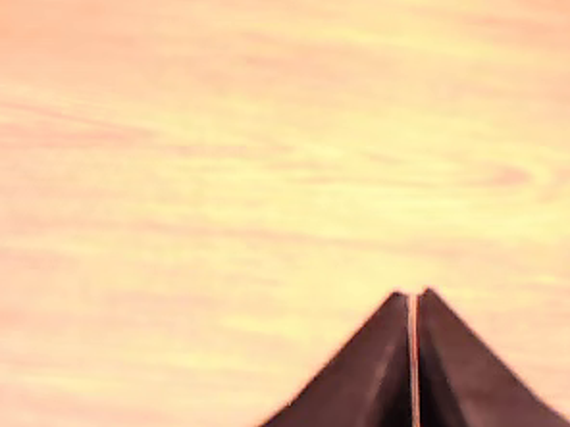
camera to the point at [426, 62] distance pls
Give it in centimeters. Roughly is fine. Depth: 40cm.
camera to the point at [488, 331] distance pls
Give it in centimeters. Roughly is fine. Depth: 28cm.
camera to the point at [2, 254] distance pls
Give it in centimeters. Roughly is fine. Depth: 30cm.
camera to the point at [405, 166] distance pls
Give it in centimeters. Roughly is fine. Depth: 34cm.
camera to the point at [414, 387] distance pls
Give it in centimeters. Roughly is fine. Depth: 12cm.
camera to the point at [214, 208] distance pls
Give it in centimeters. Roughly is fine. Depth: 32cm.
